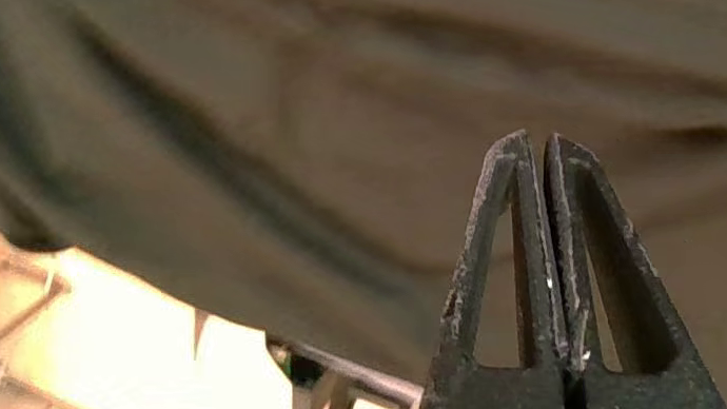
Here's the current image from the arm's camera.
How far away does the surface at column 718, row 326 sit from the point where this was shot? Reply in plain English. From the lens, the surface at column 718, row 326 is about 219 mm away.
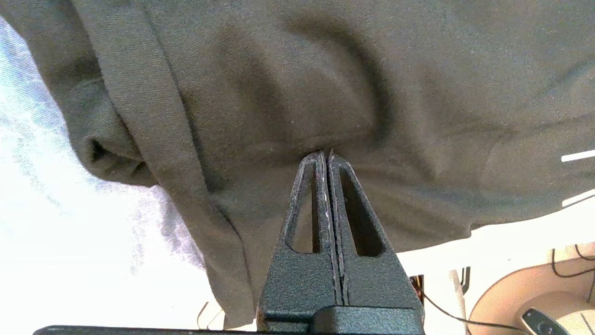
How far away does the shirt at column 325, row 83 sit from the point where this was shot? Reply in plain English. From the lens, the shirt at column 325, row 83 is about 108 mm away.
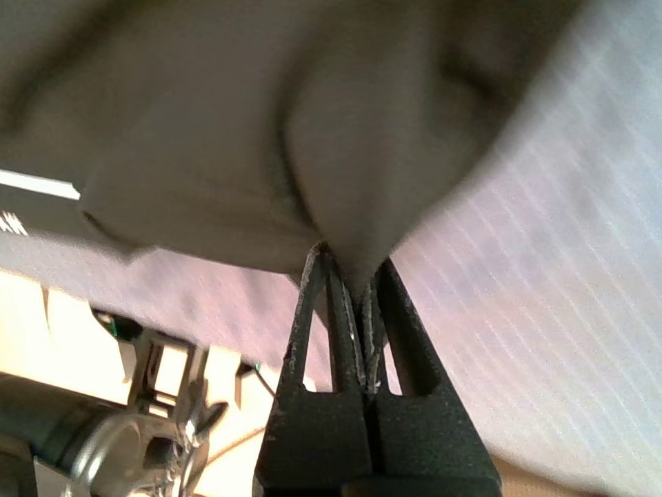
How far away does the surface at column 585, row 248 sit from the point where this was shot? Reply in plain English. From the lens, the surface at column 585, row 248 is about 132 mm away.
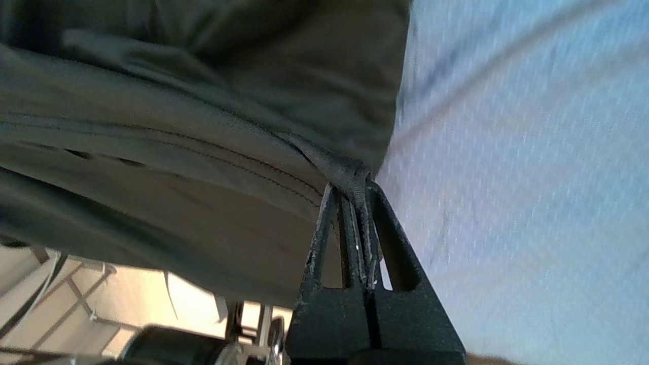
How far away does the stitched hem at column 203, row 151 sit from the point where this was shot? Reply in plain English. From the lens, the stitched hem at column 203, row 151 is about 189 mm away.
